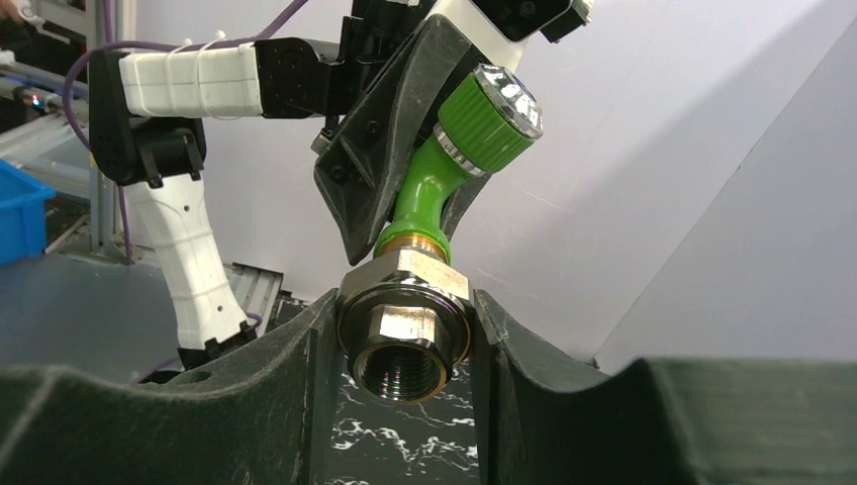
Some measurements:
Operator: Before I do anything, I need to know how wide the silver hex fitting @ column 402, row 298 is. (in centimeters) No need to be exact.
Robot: 4
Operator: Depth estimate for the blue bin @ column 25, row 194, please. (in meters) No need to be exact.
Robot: 0.65
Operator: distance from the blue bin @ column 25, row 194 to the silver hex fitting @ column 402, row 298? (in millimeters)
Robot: 803
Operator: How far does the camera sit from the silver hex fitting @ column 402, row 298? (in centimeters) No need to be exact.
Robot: 12
